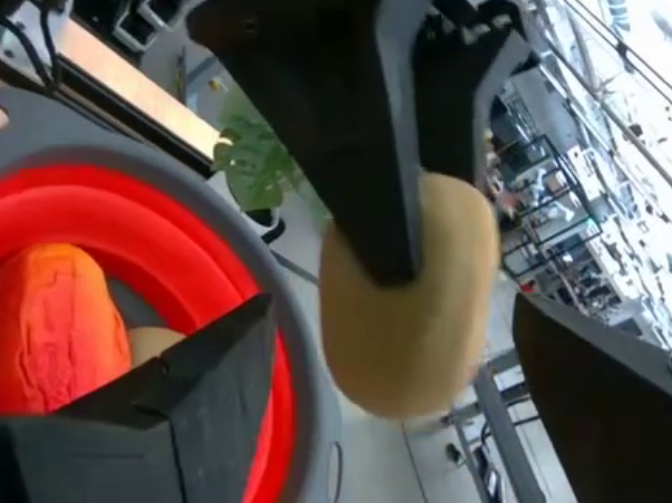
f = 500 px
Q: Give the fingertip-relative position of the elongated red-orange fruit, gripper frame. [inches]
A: left: 4.9 inches, down: 1.9 inches and forward: 2.5 inches
